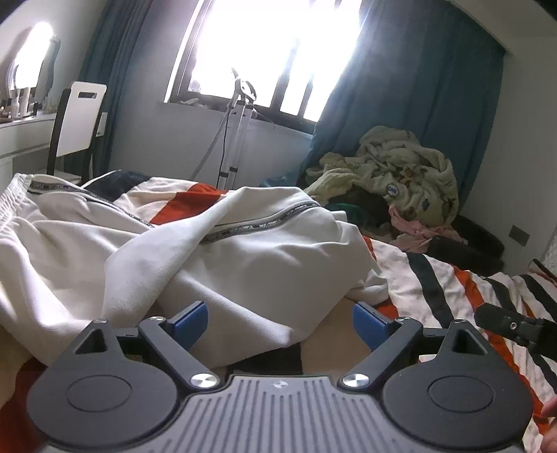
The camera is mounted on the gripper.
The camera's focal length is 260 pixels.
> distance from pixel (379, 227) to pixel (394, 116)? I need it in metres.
Around 0.85 m.
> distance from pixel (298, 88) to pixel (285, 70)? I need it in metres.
Around 0.17 m.
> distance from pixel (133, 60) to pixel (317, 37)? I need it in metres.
Around 1.35 m.
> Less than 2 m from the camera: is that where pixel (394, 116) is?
yes
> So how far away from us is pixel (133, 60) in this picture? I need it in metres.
Pixel (133, 60) sits about 1.27 m away.
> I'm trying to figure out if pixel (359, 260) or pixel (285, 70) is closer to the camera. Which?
That's pixel (359, 260).
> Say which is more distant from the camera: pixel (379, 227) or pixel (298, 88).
Pixel (298, 88) is the farther one.
